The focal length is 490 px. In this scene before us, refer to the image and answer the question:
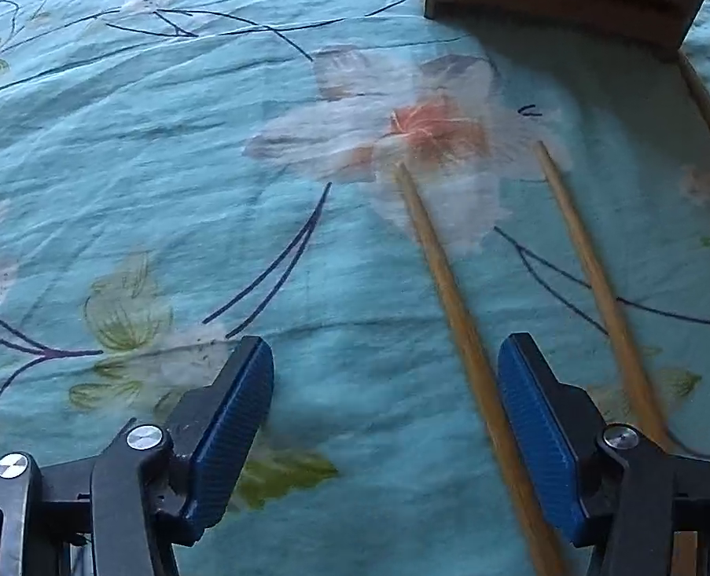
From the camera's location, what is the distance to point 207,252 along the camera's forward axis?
0.144 meters

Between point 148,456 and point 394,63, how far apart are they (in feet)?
0.563

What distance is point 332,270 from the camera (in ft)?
0.467

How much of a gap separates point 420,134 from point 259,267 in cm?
7.5

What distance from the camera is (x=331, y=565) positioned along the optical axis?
0.348ft

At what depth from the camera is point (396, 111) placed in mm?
171

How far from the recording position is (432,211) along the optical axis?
0.498 feet

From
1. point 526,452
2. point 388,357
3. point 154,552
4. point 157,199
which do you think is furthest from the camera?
point 157,199

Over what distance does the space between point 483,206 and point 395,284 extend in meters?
0.041

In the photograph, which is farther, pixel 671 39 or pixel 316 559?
pixel 671 39

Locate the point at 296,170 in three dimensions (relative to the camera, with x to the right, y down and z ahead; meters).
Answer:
(-0.020, -0.039, 0.158)

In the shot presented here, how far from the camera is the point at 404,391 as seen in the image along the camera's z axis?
0.126 metres

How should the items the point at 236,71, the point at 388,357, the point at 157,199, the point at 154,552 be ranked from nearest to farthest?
the point at 154,552 < the point at 388,357 < the point at 157,199 < the point at 236,71

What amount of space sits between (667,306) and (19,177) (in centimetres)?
24.2

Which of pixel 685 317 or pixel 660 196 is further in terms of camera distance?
pixel 660 196

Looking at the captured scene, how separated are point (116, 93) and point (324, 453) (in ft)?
0.537

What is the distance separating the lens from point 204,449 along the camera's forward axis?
8.2cm

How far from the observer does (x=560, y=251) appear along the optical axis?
146 millimetres

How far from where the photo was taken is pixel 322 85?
17.7 centimetres

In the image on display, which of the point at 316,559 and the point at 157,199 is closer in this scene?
the point at 316,559

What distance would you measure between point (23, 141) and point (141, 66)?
62 mm

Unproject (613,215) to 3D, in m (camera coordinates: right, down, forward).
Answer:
(0.091, -0.023, 0.152)

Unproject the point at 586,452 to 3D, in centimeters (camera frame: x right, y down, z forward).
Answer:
(4.0, 3.0, 7.6)
